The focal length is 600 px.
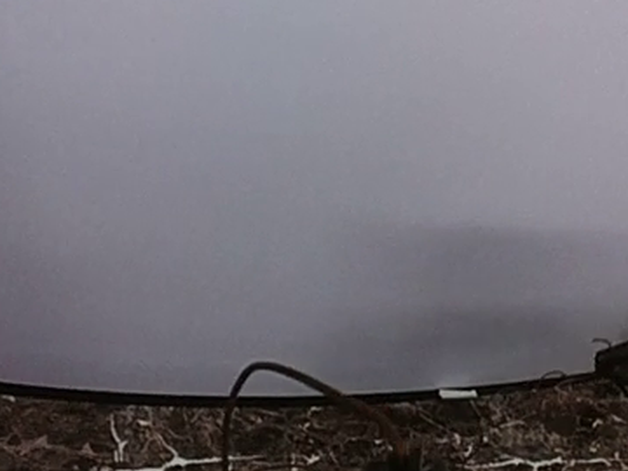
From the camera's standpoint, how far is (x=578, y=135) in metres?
0.700

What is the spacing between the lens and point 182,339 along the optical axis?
0.709 meters

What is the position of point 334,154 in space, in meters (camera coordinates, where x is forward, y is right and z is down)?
(0.628, 0.021, -0.085)

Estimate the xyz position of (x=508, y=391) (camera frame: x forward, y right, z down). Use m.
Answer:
(0.888, 0.298, 0.251)

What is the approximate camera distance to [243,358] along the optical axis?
0.750 meters

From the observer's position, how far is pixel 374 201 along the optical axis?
67.4 cm

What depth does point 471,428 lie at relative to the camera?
799mm

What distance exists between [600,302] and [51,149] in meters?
0.825

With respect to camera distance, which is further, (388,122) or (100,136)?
(388,122)

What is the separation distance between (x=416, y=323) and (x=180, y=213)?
13.95 inches

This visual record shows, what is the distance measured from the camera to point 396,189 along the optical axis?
67.2 cm

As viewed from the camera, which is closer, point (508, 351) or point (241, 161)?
point (241, 161)

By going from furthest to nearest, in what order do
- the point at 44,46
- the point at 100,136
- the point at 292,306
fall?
the point at 292,306 → the point at 100,136 → the point at 44,46

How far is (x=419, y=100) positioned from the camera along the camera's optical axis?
61.8cm

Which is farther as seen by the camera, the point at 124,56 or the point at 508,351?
the point at 508,351

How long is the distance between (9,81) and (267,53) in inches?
9.89

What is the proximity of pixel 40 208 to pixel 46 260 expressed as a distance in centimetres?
6.3

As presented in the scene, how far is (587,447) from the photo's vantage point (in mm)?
800

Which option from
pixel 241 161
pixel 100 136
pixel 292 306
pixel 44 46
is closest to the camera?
pixel 44 46

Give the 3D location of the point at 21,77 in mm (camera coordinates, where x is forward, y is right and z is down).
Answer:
(503, -277, -138)

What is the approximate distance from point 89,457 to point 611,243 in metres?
0.767

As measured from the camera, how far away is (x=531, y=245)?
77.7 cm

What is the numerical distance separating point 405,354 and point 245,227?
0.318 meters
